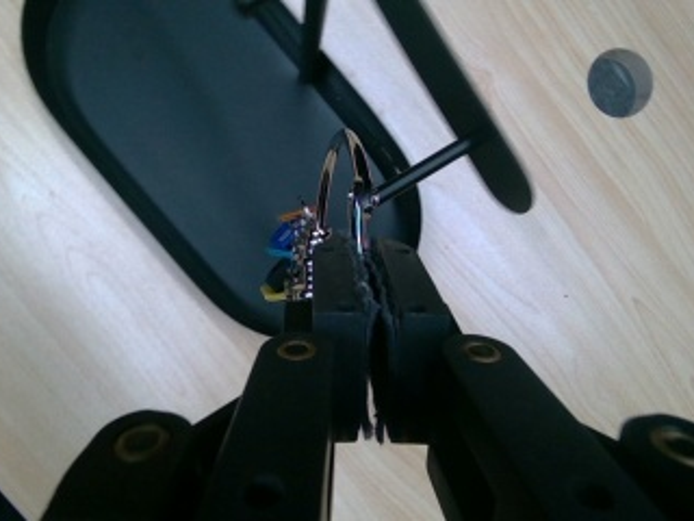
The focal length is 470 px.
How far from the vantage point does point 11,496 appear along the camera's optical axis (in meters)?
0.308

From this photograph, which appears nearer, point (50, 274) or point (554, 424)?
point (554, 424)

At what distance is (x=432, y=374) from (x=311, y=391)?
0.081ft

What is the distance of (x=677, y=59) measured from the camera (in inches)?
14.13

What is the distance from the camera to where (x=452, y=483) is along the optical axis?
0.235ft

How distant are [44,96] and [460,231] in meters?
0.298

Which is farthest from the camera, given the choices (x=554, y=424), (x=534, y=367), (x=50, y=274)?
(x=534, y=367)

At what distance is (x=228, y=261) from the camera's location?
0.321m

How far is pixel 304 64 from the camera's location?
0.308 metres

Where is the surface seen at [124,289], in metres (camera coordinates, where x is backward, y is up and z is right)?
(-0.313, -0.020, -0.152)

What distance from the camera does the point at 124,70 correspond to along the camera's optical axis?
30.9 cm

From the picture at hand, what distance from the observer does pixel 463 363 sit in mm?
72

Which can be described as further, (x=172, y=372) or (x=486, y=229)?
(x=486, y=229)

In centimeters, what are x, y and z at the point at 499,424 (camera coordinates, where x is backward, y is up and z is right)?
(-5.8, -2.0, 1.8)

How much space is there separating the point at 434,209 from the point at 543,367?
0.465 feet

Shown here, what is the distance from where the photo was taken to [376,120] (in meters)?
0.326
